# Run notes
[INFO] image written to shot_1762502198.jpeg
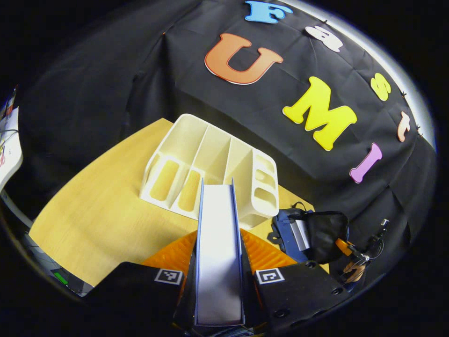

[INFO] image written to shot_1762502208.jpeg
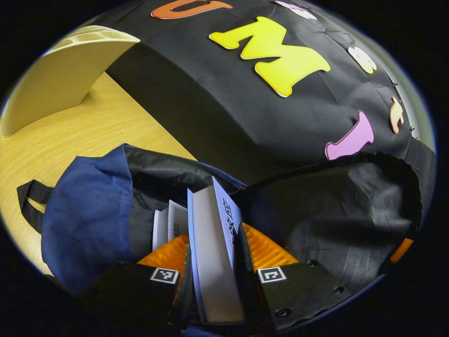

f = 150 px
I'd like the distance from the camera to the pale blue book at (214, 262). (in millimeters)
87
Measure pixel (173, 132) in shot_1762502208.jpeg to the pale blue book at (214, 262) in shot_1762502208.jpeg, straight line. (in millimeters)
412
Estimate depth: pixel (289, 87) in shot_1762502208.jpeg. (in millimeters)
353
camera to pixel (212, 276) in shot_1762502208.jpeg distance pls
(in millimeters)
78
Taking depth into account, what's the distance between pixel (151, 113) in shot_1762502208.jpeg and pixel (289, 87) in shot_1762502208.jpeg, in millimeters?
427
